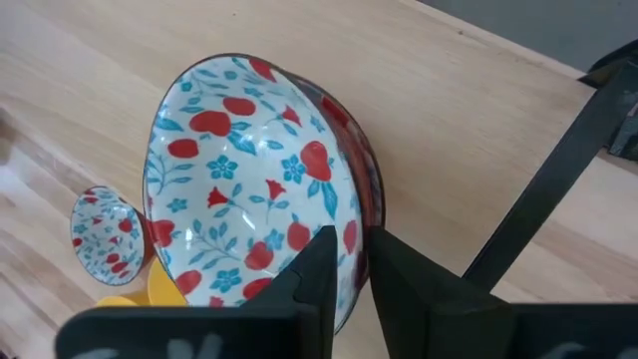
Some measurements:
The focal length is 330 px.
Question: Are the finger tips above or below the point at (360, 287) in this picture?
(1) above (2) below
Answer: (1)

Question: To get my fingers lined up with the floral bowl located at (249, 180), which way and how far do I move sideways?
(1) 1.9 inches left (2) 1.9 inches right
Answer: (1)

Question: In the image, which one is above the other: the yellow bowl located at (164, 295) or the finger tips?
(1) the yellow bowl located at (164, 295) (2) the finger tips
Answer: (2)

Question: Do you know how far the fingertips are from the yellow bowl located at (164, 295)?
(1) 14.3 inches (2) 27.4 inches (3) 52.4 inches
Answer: (1)

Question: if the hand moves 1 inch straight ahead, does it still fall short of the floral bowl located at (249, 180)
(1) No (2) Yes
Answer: (2)

